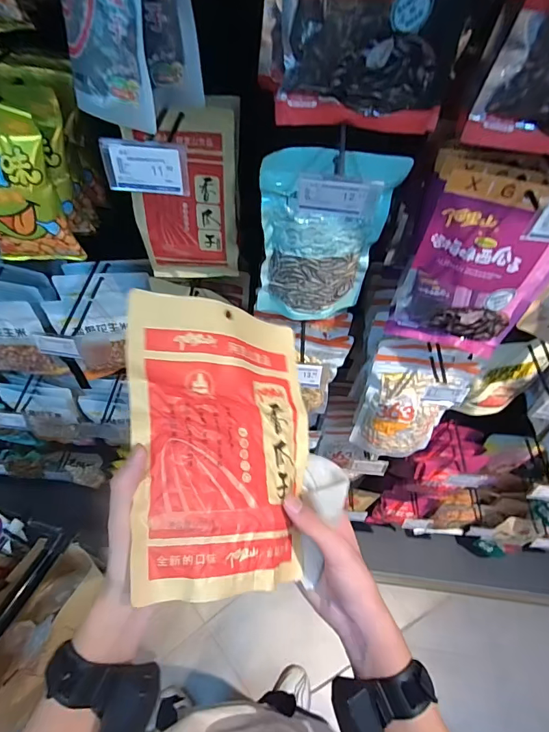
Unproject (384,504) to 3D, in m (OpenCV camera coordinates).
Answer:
(0.338, 0.432, 1.276)

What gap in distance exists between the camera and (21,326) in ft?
2.535

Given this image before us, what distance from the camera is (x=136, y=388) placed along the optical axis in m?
0.344

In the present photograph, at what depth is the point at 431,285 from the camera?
61.0 cm

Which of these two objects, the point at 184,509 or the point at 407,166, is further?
the point at 407,166

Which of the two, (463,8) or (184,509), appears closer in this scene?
(184,509)

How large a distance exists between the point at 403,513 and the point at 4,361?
114.3 cm

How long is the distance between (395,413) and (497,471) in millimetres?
480

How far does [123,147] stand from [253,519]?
361 millimetres

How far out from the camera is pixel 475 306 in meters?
0.606

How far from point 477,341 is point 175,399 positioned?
499 millimetres

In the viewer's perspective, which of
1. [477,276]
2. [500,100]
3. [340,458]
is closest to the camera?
[500,100]

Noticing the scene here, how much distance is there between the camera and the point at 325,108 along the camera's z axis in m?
0.485

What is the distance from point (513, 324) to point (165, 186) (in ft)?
1.695

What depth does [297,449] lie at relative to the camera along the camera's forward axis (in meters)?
0.420

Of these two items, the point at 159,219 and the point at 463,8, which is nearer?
the point at 463,8

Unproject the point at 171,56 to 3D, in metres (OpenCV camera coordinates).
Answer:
(-0.101, -0.297, 0.434)

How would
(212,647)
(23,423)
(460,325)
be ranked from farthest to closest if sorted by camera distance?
(212,647) > (23,423) > (460,325)

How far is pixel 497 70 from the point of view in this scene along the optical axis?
45.0 cm

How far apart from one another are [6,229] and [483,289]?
64.8 centimetres

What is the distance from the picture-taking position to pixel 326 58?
0.439 m

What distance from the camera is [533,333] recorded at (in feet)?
2.215

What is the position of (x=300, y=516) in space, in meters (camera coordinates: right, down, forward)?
(0.023, 0.137, 0.369)
